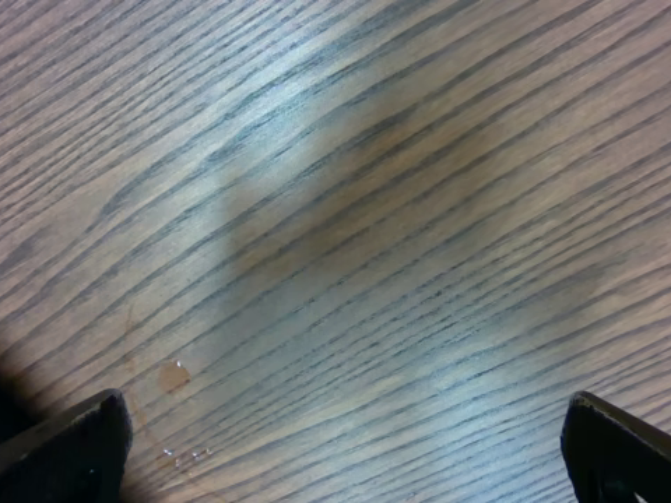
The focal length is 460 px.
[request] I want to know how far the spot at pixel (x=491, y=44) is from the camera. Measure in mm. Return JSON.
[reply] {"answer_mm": 151}
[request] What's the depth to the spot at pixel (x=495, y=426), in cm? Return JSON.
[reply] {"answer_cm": 19.3}
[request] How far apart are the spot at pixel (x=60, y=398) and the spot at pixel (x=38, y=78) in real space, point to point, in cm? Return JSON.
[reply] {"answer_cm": 12.7}
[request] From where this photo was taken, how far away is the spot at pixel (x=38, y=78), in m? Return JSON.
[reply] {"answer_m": 0.156}
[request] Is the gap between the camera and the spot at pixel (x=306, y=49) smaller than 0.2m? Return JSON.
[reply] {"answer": true}
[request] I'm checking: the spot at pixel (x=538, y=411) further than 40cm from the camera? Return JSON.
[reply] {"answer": false}
